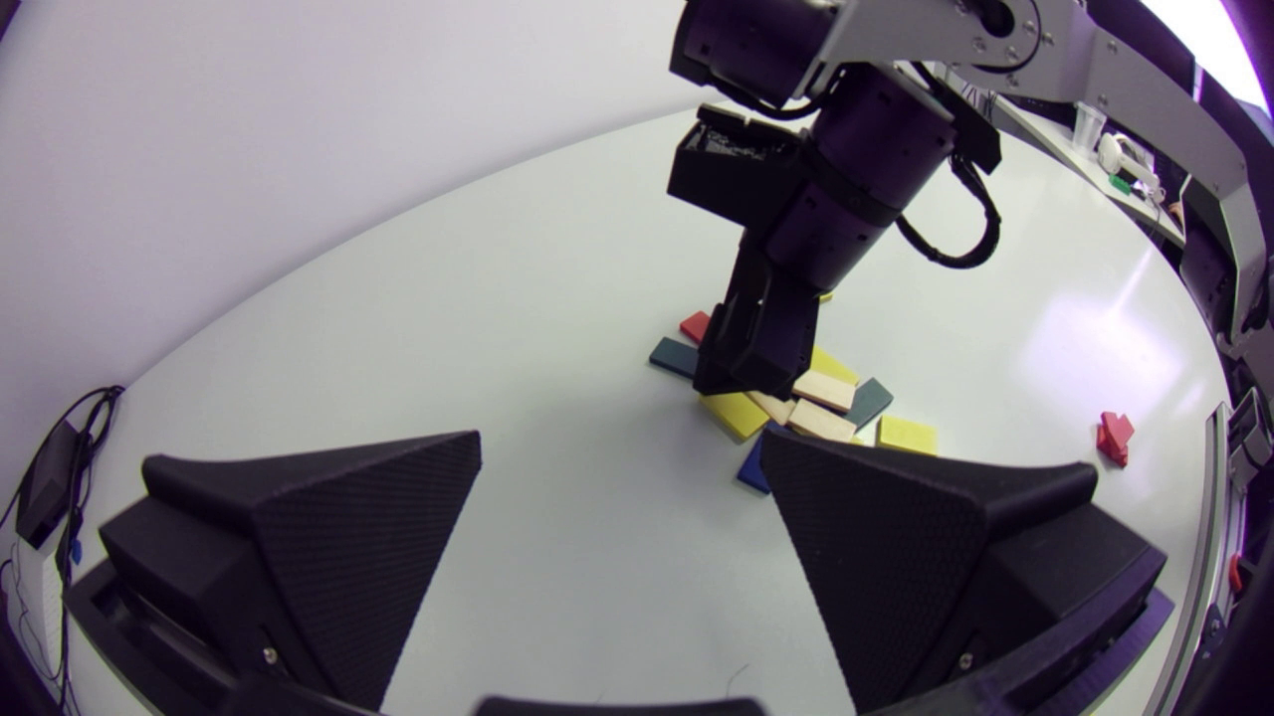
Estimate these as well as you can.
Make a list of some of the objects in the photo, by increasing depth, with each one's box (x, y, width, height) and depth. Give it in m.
- blue block: [737, 422, 48, 72]; 0.233 m
- yellow block: [876, 415, 61, 39]; 0.235 m
- beige wooden block: [787, 400, 69, 44]; 0.247 m
- beige wooden block: [792, 370, 63, 44]; 0.255 m
- blue block: [844, 378, 49, 51]; 0.255 m
- beige wooden block: [745, 391, 51, 35]; 0.259 m
- yellow block: [700, 393, 68, 49]; 0.263 m
- yellow block: [809, 346, 49, 40]; 0.281 m
- blue block: [649, 338, 49, 41]; 0.297 m

